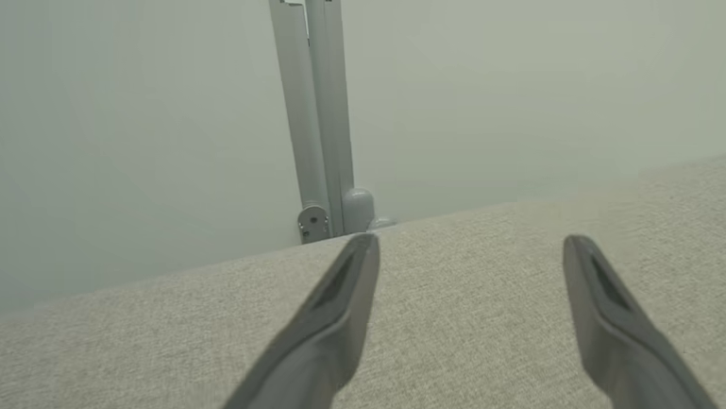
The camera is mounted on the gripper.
Compare the depth of the point at (318,135) and the point at (577,249); which is closer to the camera?
A. the point at (577,249)
B. the point at (318,135)
A
Length of the straight line joining the point at (666,19) and the point at (607,325)?
A. 75.3 cm
B. 137.3 cm
A
Let me know the depth of the point at (513,13).
A. 40.4 cm
B. 28.8 cm
C. 56.7 cm
D. 79.6 cm
C
Give an estimate of the distance between the point at (651,128) and the point at (513,13).
A. 35.3 cm
B. 24.9 cm
A
